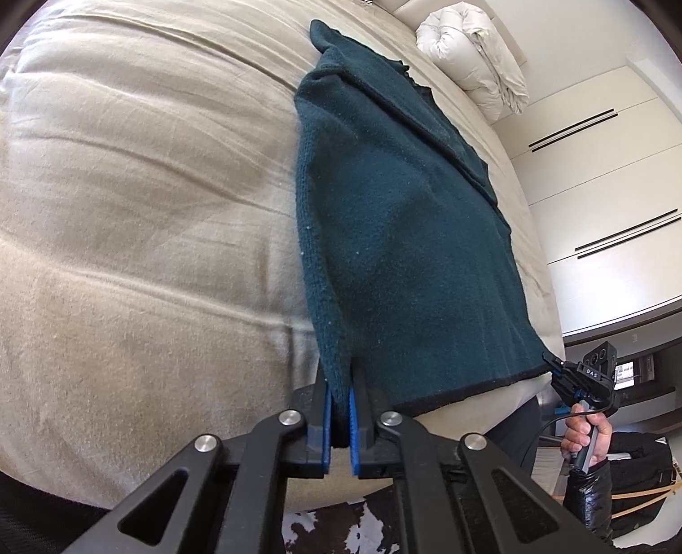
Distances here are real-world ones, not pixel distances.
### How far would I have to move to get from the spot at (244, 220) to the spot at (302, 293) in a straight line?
4.9cm

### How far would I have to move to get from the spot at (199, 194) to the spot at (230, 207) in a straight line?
1.8cm

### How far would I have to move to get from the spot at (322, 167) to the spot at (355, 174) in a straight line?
3.6cm

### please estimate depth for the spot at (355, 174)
20.5cm

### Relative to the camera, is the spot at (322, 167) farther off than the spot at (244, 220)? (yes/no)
yes

